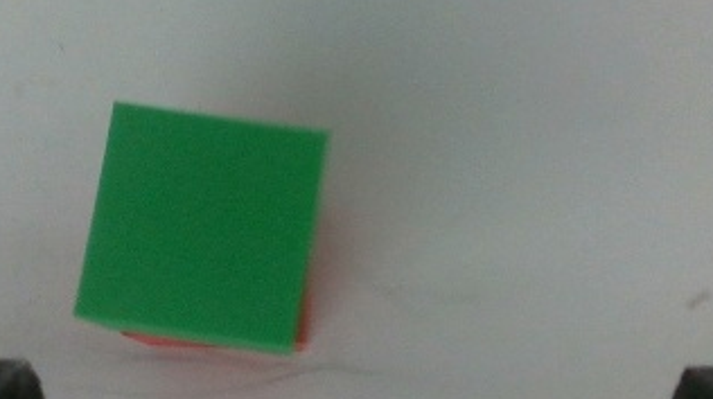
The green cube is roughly 5.3 cm across.
